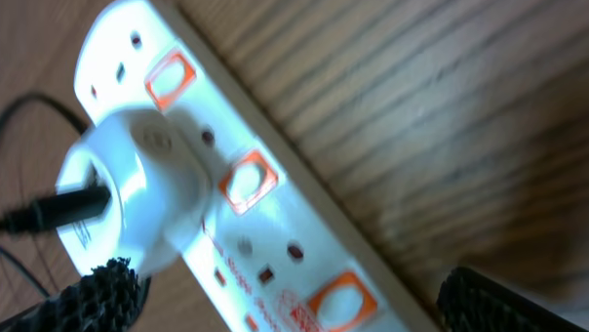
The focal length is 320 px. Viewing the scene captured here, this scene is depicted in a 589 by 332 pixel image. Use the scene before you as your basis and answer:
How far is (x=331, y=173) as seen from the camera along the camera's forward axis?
0.414 ft

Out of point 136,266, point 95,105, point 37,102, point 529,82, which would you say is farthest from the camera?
point 37,102

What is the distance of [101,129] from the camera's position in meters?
0.101

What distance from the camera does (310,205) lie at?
4.35 inches

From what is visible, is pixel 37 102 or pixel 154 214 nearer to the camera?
pixel 154 214

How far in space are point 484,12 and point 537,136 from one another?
4.0 cm

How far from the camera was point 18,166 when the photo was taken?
0.266 m

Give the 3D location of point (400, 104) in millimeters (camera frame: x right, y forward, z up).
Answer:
(37, 109, 21)

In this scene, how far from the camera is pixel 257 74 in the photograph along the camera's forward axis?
0.136 meters

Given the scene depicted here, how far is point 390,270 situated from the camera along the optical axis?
0.118 meters

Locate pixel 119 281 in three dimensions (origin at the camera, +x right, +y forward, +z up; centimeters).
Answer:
(-4.7, 8.4, -3.1)

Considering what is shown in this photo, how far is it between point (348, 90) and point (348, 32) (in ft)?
0.067

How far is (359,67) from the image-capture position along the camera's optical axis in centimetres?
11.4

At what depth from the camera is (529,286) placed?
99 millimetres

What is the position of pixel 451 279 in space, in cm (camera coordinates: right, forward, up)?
(4.7, 9.4, -3.4)

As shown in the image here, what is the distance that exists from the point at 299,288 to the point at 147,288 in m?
0.135

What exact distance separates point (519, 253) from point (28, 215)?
0.145 meters

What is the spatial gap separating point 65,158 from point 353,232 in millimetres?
217

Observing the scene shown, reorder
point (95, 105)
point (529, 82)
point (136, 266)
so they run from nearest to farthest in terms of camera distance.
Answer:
point (529, 82)
point (136, 266)
point (95, 105)

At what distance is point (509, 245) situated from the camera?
10.0 cm

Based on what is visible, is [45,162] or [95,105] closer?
[95,105]

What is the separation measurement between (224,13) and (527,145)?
0.413 ft

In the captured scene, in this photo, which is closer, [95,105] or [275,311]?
[275,311]
